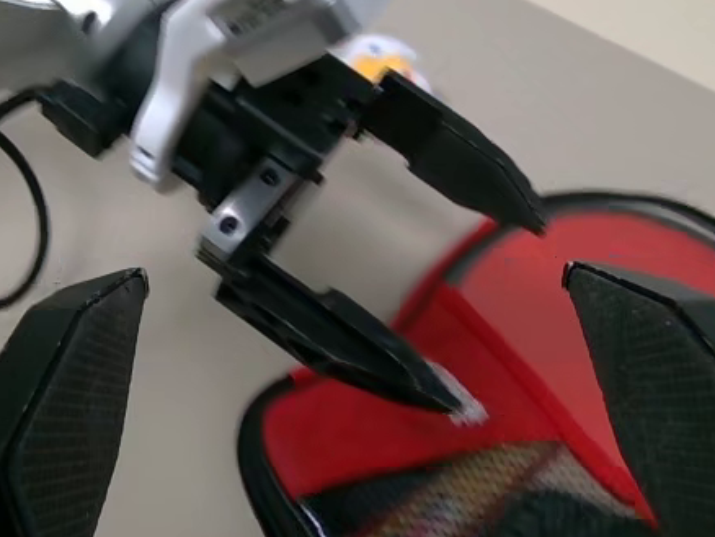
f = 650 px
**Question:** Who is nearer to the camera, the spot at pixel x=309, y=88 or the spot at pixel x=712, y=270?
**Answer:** the spot at pixel x=309, y=88

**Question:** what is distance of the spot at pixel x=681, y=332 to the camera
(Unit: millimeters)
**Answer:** The depth is 80 mm.

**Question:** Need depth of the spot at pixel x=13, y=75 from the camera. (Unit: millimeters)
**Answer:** It's about 193 mm away.

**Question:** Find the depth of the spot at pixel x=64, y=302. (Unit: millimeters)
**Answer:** Maybe 80 mm.

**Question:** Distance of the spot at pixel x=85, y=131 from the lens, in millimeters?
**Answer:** The depth is 184 mm.

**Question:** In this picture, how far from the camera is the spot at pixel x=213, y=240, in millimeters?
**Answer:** Depth: 178 mm.

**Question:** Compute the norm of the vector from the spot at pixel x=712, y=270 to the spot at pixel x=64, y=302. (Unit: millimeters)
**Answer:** roughly 339 mm

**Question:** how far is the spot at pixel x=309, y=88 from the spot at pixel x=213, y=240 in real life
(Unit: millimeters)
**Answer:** Looks like 55 mm.

